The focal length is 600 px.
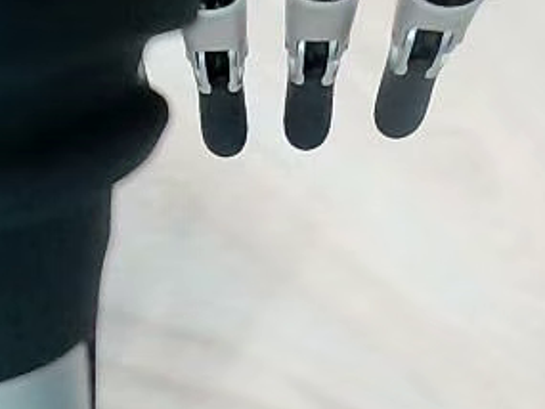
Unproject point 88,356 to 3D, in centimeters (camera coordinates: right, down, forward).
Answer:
(-2.6, 2.1, 8.0)

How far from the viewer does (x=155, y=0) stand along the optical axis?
0.061 m

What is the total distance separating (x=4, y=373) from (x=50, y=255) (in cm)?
1.6

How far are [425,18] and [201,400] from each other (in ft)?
0.680

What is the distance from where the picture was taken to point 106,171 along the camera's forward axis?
2.49 inches

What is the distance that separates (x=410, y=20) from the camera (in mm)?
148

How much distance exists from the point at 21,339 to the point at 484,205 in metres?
0.386

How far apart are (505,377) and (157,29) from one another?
44.8 cm

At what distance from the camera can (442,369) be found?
1.326 ft

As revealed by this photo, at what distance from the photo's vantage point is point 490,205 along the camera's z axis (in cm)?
42.1

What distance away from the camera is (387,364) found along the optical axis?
0.372 metres

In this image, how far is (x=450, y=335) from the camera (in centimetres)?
40.7

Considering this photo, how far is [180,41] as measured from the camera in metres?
0.265

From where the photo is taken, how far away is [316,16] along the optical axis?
15.4 centimetres

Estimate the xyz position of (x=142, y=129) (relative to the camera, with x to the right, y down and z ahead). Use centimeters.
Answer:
(-1.4, -0.8, 6.7)

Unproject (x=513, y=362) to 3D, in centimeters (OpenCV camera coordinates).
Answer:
(17.3, 11.6, 45.4)
